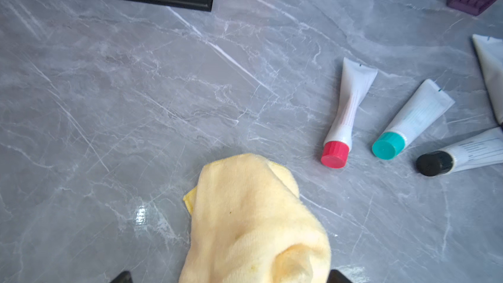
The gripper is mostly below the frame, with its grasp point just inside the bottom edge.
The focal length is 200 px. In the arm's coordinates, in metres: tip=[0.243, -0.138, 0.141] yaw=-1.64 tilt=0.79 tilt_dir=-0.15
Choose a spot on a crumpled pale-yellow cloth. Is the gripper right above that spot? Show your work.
Crumpled pale-yellow cloth: pixel (248, 240)
Spot straight below the gripper: (224, 262)
Gap right in the picture ≈ 0.020 m
Gap up in the picture ≈ 0.016 m
Picture right, in the arm's axes = (cos(yaw), sin(yaw)) = (cos(-1.64), sin(-1.64)) = (-0.069, -0.998)
Picture up, in the arm's axes = (-sin(yaw), cos(yaw)) = (0.998, -0.069)
Move = gap right × picture right + gap up × picture up = 0.020 × (-0.069, -0.998) + 0.016 × (0.998, -0.069) = (0.015, -0.021) m
Target = tip + move = (0.243, -0.138) + (0.015, -0.021) = (0.258, -0.159) m
Length of the move = √(0.015² + (-0.021)²) = 0.026 m
Lined up (within 0.02 m)? 0.026 ≥ 0.02, so no
